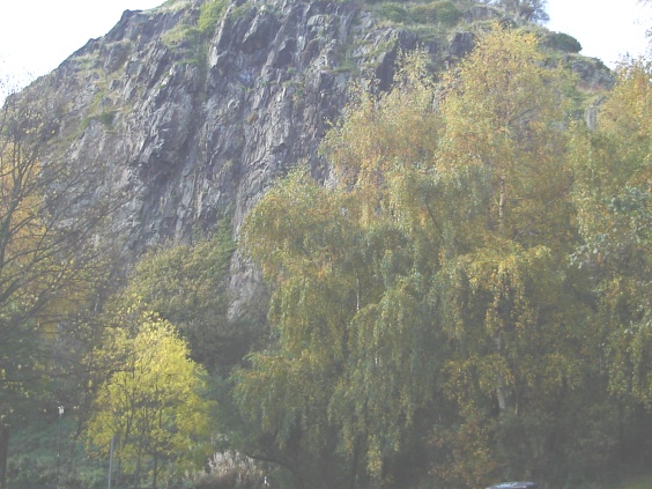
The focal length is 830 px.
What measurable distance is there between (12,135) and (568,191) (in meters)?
15.4

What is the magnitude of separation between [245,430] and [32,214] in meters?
8.99

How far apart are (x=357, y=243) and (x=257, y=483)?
41.4 feet

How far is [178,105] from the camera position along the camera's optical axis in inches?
2667

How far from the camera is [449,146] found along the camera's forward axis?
22.7 metres

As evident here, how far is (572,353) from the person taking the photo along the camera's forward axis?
21784 mm

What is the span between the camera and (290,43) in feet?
221

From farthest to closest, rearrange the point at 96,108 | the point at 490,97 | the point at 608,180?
the point at 96,108
the point at 490,97
the point at 608,180

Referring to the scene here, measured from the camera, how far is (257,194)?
5901cm

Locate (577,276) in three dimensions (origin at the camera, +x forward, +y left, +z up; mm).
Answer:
(22298, -6613, -848)

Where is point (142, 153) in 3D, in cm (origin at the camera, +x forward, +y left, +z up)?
(6616, 1479, 737)

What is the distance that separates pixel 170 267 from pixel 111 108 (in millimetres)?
28267

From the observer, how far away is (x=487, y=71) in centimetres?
2606

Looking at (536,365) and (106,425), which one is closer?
(536,365)

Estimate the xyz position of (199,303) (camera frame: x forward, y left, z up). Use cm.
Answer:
(4705, 722, -336)

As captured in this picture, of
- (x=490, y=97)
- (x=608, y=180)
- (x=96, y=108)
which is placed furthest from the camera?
(x=96, y=108)

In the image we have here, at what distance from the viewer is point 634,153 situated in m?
20.3

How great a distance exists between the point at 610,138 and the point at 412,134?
21.0ft

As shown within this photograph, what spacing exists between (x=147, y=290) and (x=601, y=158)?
31.2 metres

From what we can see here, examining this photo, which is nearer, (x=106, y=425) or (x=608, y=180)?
(x=608, y=180)

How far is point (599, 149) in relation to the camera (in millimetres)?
20904

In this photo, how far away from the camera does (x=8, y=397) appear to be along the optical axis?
819 inches

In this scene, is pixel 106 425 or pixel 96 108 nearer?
pixel 106 425
